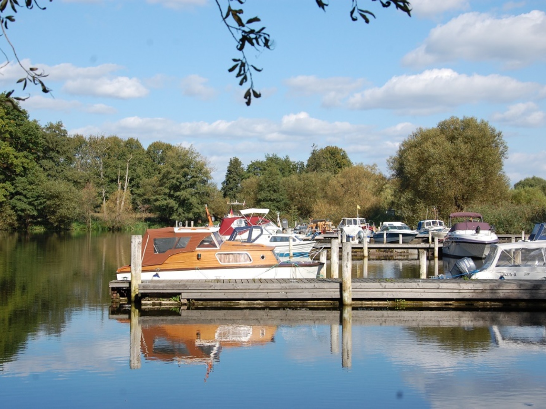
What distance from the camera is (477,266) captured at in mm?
34754

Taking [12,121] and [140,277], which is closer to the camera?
[140,277]

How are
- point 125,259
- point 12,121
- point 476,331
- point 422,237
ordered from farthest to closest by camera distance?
1. point 12,121
2. point 422,237
3. point 125,259
4. point 476,331

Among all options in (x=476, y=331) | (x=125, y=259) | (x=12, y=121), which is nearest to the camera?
(x=476, y=331)

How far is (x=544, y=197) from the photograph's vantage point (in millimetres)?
71287

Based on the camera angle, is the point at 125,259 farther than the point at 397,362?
Yes

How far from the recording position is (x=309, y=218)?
253 feet

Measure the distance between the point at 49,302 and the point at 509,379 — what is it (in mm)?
15235

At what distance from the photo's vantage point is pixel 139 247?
19.2 meters

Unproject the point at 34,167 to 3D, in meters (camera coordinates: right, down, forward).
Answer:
(-27.07, -4.24, 74.22)

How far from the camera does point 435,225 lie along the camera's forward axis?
5167 centimetres

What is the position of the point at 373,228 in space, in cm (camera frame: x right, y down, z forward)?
(824, 198, 5440)

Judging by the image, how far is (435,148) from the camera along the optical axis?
5579 centimetres

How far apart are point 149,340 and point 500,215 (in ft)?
123

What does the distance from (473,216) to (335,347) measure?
110ft

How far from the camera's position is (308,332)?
56.5 ft

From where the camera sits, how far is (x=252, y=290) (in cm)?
1930

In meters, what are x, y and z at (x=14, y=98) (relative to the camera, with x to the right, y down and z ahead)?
(-2.47, -1.01, 6.24)

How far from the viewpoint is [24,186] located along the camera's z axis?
72460 mm

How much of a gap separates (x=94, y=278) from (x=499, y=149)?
129 feet

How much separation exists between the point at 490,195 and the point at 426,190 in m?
5.19

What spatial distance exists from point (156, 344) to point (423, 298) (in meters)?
8.21

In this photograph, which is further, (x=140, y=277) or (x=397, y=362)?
(x=140, y=277)
